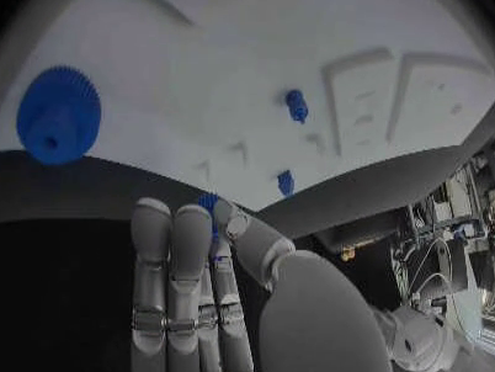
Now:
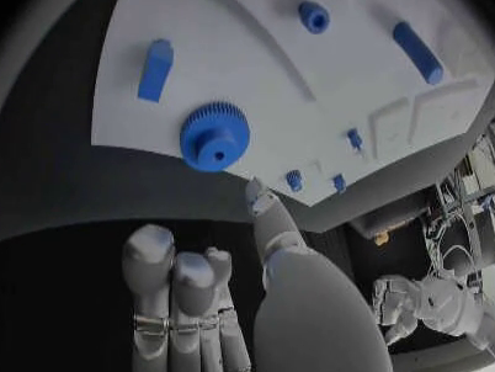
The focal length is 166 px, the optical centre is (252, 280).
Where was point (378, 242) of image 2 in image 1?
[344, 257]
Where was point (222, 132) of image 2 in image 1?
[46, 113]
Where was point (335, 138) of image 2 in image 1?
[265, 105]
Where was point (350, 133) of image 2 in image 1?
[289, 97]
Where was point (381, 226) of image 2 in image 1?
[348, 241]
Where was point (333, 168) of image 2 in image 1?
[270, 159]
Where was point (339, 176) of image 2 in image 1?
[286, 174]
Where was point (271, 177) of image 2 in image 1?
[176, 169]
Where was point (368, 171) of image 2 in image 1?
[329, 173]
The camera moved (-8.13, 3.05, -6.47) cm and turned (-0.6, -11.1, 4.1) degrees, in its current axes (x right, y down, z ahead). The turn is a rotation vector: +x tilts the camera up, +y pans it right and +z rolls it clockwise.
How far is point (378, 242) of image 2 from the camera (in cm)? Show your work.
Match in image 1: (344, 257)
Lens distortion: too large to triangulate
Depth by eye ≈ 159.1 cm
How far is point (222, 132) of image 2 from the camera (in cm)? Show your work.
Match in image 1: (46, 113)
Lens distortion: too large to triangulate
Depth by eye ≈ 11.0 cm
